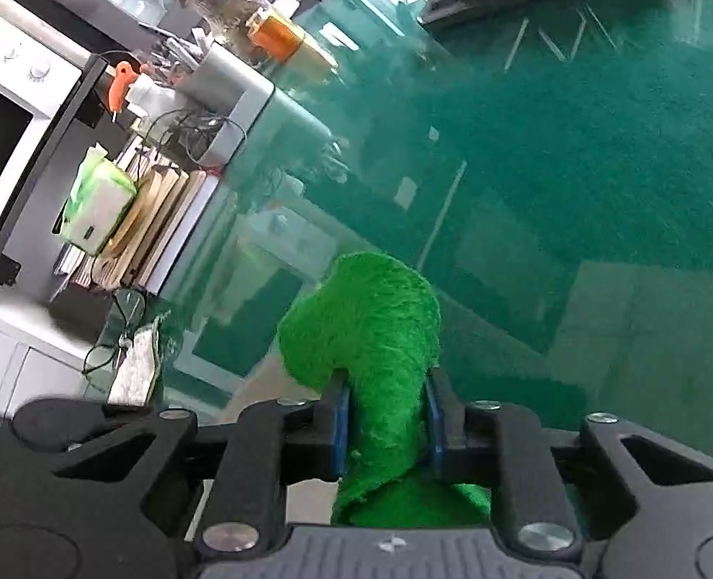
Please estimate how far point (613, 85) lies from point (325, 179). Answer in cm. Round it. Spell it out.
Twenty-one centimetres
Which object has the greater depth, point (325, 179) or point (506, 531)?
Point (325, 179)
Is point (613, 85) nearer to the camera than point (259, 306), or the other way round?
Point (613, 85)
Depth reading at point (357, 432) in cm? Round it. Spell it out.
Twelve centimetres
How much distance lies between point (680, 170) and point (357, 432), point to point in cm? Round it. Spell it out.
Fifteen centimetres
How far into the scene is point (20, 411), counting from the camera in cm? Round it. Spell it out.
Twenty-one centimetres
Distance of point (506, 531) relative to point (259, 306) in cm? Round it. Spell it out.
Thirty-one centimetres
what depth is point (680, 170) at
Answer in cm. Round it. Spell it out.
Seventeen centimetres
